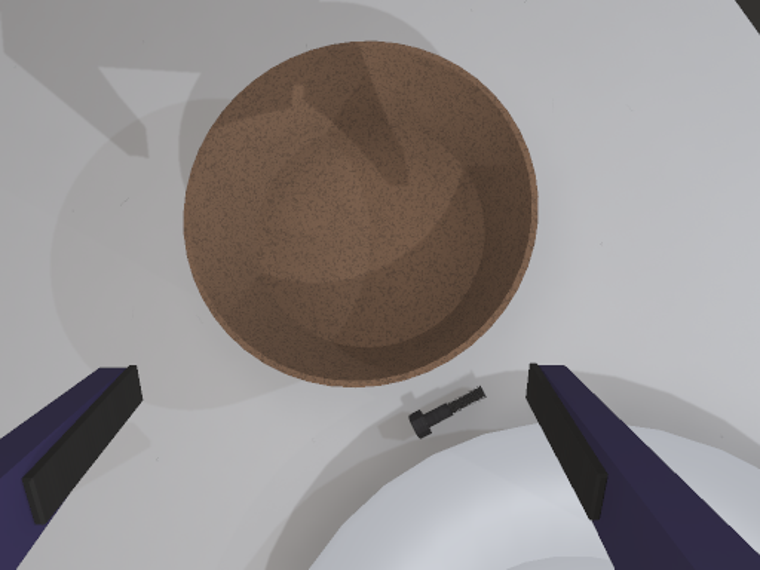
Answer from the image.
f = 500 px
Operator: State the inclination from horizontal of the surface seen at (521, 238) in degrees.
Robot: 73
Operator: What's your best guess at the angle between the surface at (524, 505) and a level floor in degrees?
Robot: 15
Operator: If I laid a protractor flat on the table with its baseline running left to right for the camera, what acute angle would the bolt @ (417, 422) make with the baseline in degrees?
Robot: 27
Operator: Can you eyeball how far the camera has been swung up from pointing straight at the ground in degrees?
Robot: 11
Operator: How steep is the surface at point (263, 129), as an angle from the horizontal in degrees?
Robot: 71
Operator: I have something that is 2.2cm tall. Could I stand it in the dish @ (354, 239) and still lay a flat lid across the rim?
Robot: yep
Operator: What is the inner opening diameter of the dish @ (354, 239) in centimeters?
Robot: 12.8
